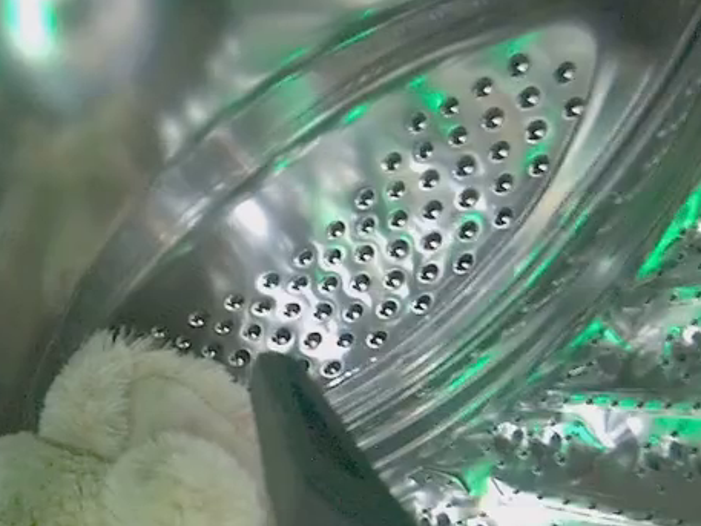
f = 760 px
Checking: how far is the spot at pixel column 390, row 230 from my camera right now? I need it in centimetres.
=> 35.8 centimetres
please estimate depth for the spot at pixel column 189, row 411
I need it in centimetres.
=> 25.3 centimetres
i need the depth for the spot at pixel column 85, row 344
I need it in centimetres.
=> 29.7 centimetres
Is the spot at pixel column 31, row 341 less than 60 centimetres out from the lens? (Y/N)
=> Y
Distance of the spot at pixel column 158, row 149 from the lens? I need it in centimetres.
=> 30.4 centimetres
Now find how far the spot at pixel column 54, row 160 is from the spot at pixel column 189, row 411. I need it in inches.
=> 4.7 inches
